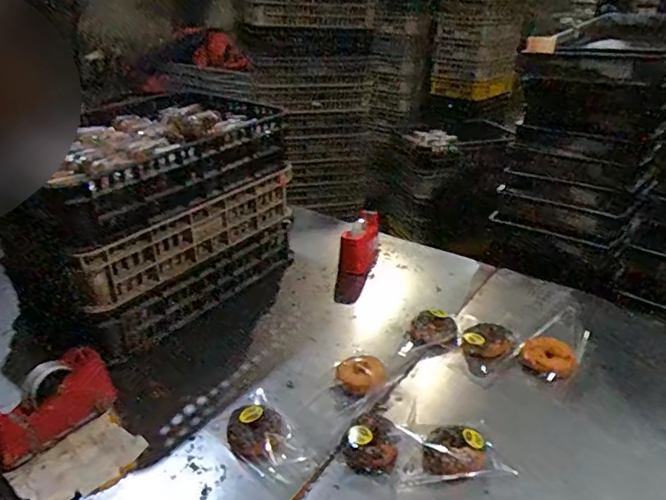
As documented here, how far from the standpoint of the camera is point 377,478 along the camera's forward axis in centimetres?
81.1

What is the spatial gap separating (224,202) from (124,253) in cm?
25.5

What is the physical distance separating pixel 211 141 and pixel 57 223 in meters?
0.358

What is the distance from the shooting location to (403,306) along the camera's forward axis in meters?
1.198

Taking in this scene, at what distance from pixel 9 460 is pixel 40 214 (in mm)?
413

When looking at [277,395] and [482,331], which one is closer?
[277,395]

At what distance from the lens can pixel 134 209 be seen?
101.0 centimetres

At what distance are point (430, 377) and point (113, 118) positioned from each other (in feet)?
3.058

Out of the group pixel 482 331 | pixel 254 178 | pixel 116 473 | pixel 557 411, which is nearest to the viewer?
pixel 116 473

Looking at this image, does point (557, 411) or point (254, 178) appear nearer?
point (557, 411)

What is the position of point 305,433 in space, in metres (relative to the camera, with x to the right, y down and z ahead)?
(-0.048, 0.315, 0.888)

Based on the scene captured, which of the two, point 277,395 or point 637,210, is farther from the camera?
point 637,210

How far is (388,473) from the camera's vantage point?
2.670 ft

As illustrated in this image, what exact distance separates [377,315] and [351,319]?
2.42 inches

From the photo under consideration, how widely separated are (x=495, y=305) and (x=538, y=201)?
0.516m

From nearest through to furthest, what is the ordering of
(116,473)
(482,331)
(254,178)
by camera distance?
(116,473) < (482,331) < (254,178)

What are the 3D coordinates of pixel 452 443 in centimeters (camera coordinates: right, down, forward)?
(19.4, 31.5, 83.8)

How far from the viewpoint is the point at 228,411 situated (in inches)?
36.38

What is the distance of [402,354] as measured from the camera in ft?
3.520

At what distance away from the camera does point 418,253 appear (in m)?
1.428

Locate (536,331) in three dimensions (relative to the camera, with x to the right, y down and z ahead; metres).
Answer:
(0.428, 0.172, 1.085)

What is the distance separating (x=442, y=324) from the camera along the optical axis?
1.126 m

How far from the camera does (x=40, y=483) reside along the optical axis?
0.786 m
